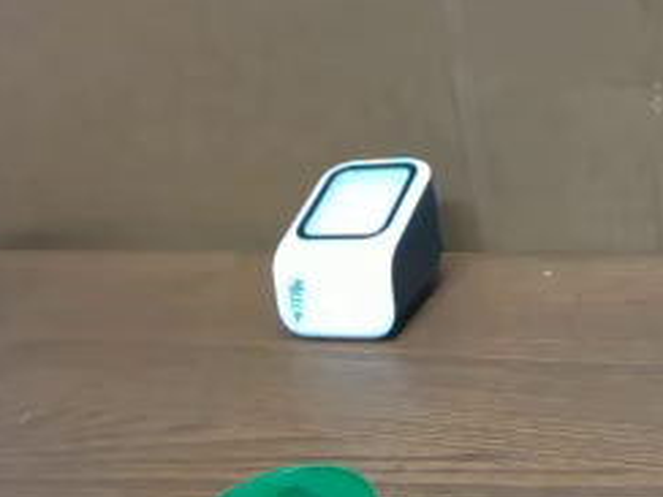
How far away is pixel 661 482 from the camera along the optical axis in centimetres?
38.2

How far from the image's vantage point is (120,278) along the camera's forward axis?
833mm

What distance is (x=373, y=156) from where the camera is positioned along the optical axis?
72.2 centimetres

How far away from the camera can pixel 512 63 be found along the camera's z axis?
625 mm

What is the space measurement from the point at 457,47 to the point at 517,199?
0.121 m

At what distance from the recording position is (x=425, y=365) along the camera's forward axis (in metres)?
0.542

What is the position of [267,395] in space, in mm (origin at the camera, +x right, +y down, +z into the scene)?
(-37, 91, 553)

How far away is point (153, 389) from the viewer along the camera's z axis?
59.9cm

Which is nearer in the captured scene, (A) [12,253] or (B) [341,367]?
(B) [341,367]

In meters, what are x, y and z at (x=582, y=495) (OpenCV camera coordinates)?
(0.116, 0.114, 0.389)

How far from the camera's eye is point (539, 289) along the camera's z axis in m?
0.606

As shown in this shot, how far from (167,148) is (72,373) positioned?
0.261 metres

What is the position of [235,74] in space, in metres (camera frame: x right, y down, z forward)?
(-0.076, -0.143, 0.765)

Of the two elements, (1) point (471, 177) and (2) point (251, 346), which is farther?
(1) point (471, 177)

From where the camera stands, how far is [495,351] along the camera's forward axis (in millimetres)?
536

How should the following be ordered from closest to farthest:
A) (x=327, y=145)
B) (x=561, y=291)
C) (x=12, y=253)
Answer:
(x=561, y=291) → (x=327, y=145) → (x=12, y=253)

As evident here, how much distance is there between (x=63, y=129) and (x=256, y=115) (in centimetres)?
23.4

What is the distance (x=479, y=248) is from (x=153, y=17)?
33.8 centimetres

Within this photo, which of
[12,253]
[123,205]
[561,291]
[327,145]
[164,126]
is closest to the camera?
[561,291]

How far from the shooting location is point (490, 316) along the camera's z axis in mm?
582

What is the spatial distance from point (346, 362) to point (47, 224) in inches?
20.20

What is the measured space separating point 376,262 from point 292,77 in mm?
227

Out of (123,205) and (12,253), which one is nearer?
(123,205)
